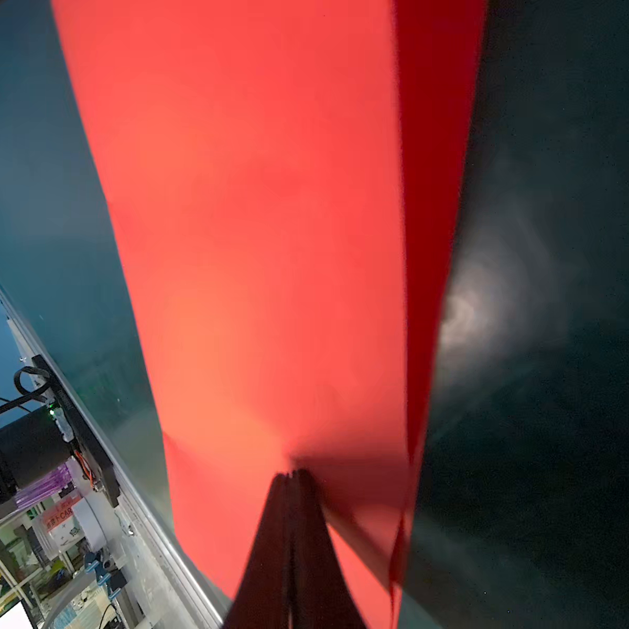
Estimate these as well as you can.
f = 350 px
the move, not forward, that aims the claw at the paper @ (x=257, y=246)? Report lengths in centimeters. 0.4 centimeters left / 6.4 centimeters up
